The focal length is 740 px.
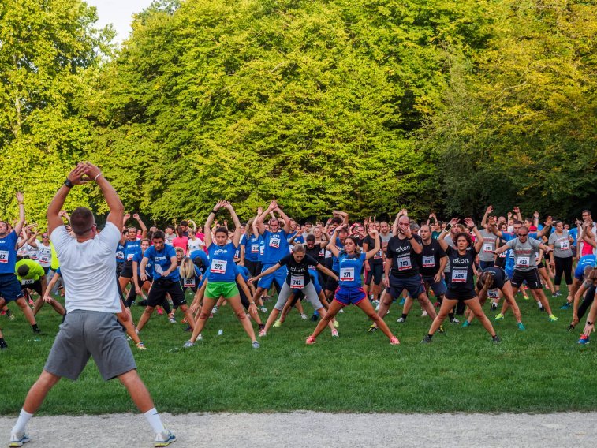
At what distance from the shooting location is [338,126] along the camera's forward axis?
113 feet

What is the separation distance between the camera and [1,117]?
115 ft

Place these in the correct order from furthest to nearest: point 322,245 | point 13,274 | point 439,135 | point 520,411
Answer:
point 439,135
point 322,245
point 13,274
point 520,411

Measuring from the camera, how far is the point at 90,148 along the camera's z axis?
38135 millimetres

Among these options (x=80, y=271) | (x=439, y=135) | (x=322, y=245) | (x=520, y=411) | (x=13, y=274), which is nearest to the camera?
(x=80, y=271)

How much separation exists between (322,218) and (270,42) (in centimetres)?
936

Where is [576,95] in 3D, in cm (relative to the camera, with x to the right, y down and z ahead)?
(1110, -515, 2936)

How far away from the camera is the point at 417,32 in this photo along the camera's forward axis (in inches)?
1416

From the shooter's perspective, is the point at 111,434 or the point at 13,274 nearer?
the point at 111,434

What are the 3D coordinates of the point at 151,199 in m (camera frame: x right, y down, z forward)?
(-7.60, -1.25, 38.15)

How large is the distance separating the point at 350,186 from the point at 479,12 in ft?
37.1

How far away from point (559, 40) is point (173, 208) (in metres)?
19.1

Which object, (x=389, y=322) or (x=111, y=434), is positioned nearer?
(x=111, y=434)

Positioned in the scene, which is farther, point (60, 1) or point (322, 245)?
point (60, 1)

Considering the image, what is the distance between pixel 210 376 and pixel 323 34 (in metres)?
28.2

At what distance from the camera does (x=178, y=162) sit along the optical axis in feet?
120

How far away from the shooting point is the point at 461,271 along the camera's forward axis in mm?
11974

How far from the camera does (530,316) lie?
15.2 meters

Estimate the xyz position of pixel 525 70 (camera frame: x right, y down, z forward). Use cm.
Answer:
(939, -634, 3039)

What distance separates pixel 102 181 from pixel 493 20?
33730 millimetres

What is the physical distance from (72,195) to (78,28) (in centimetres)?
1039

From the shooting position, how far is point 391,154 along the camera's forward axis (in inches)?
1364

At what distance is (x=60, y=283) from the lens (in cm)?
2006
